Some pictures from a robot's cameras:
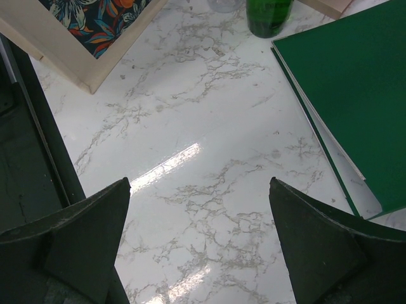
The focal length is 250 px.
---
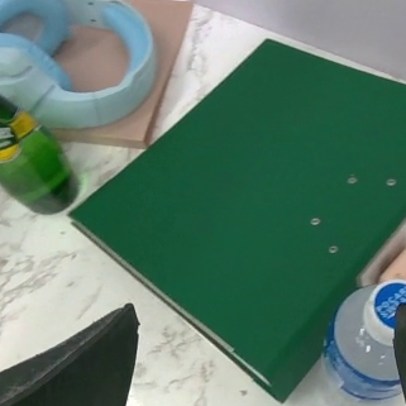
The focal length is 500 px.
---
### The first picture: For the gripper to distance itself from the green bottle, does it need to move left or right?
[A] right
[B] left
[B] left

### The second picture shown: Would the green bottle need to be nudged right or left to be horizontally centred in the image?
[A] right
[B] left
[A] right

